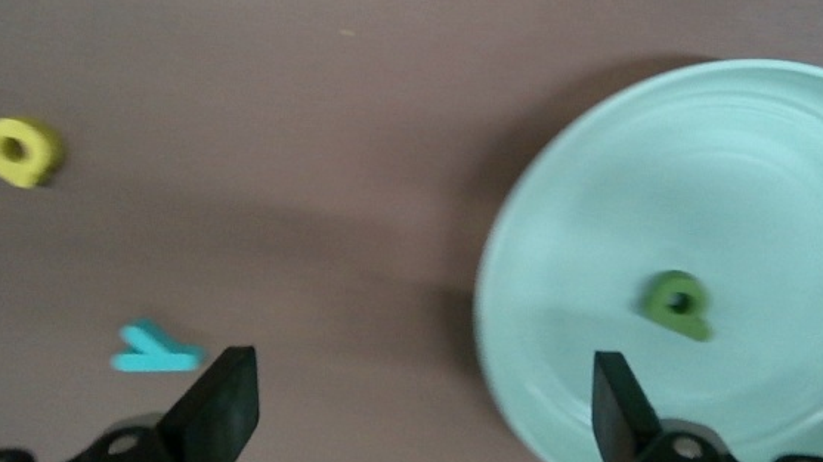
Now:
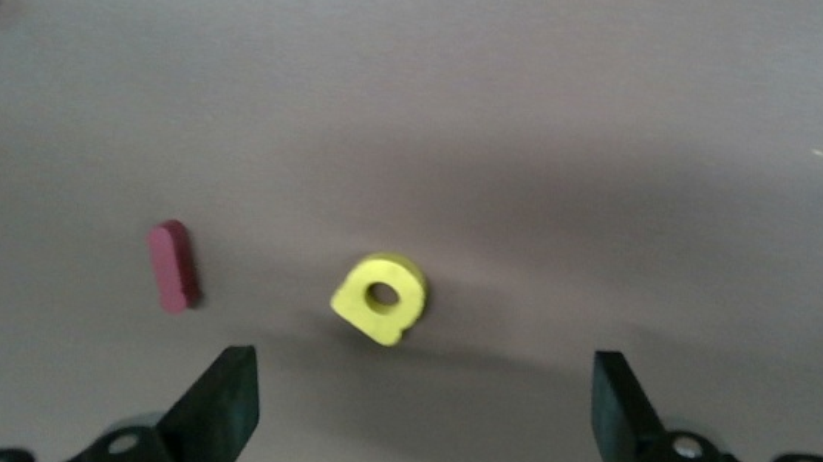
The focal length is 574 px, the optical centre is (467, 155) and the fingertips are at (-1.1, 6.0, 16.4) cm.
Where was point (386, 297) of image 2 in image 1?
[18, 150]
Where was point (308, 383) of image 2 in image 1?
out of view
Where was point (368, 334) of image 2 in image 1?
[6, 178]
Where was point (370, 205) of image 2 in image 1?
[4, 78]
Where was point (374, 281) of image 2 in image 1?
[5, 136]
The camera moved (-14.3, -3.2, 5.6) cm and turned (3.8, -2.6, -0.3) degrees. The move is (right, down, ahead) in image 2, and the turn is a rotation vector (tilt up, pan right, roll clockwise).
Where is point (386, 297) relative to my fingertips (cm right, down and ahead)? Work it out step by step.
In image 1: (18, 150)
Lens distortion: small
Corrected for the turn = (18, 150) rotated by (-3.8, 2.6, 0.3) degrees = (58, 185)
Shift in x = 58 − 386 = -328 px
Pixels from centre = 58 − 467 = -409 px
Depth = (focal length × move right − pixels from centre × move ahead) ÷ shift = (574 × (-14.3) − (-409) × 5.6) ÷ (-328) = (-8208.2 − (-2290.4)) ÷ (-328) = -5917.8 ÷ (-328) = 18.0 cm
Right of the camera = (x − centre x) × depth ÷ focal length = (386 − 467) × 18.0 ÷ 574 = -2.5 cm
Down from the camera = (y − centre y) × depth ÷ focal length = (297 − 155) × 18.0 ÷ 574 = 4.5 cm
From the fingertips = (right, down, depth) − fingertips = (-2.5, 4.5, 18.0) − (-1.1, 6.0, 16.4) = (-1.4, -1.5, 1.6) cm
Between the fingers? no
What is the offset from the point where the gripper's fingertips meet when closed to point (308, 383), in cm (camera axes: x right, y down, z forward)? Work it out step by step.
In image 1: out of view, so can't triangulate
Estimated depth ≈ 19.0 cm
Right of the camera = (x − centre x) × depth ÷ focal length = (308 − 467) × 19.0 ÷ 574 = -5.3 cm
Down from the camera = (y − centre y) × depth ÷ focal length = (383 − 155) × 19.0 ÷ 574 = 7.5 cm
From the fingertips = (right, down, depth) − fingertips = (-5.3, 7.5, 19.0) − (-1.1, 6.0, 16.4) = (-4.2, 1.5, 2.6) cm
Between the fingers? no
